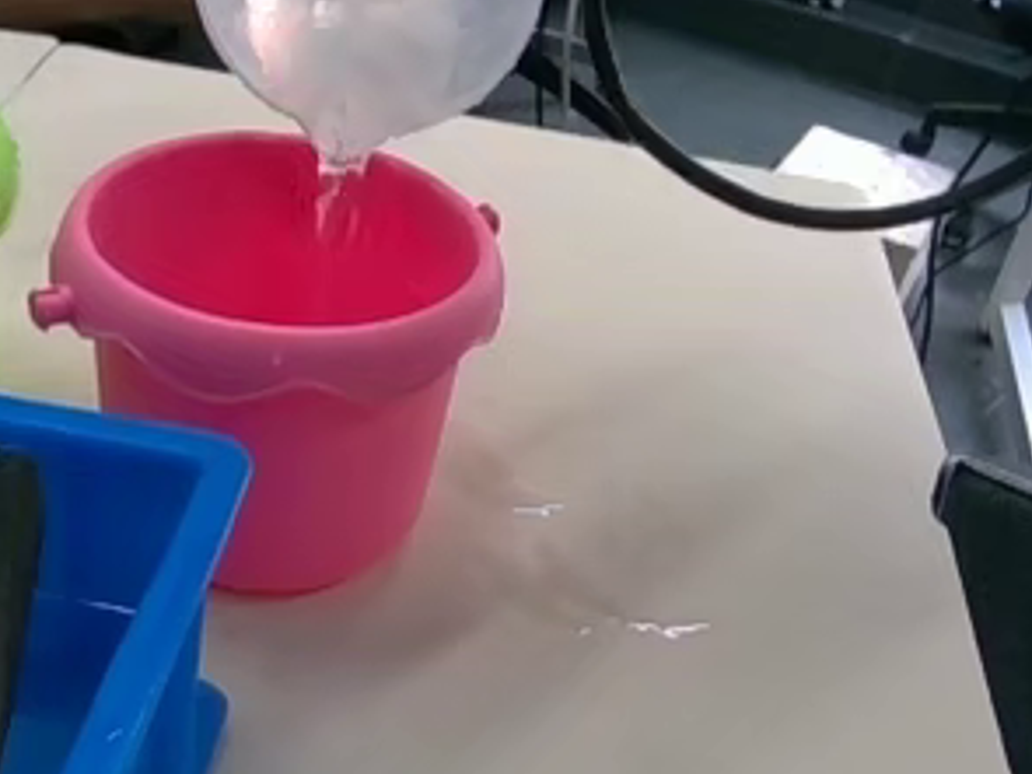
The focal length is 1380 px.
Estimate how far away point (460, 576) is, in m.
0.39
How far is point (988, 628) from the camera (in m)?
0.10
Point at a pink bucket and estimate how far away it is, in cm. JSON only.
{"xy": [278, 369], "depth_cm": 30.4}
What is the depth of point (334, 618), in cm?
37.4
